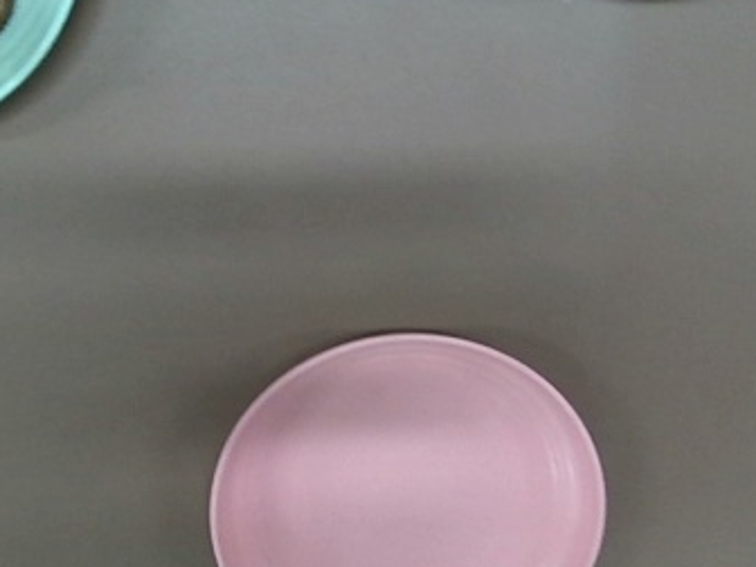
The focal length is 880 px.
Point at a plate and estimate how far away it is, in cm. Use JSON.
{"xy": [408, 496], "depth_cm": 45.7}
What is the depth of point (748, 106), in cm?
40.5
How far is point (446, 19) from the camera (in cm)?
38.8
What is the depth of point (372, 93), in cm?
39.6
